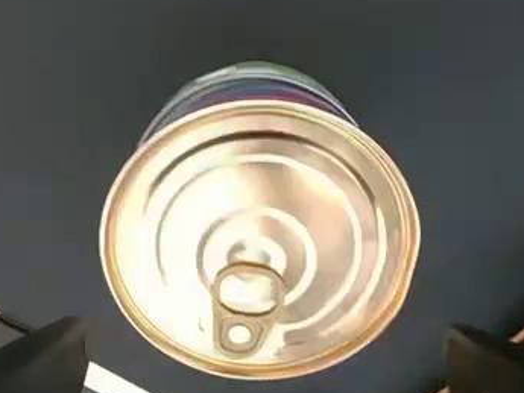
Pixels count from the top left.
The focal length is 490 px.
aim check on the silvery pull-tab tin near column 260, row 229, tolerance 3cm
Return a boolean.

True

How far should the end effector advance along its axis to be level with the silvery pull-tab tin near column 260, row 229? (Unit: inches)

About 1.1in

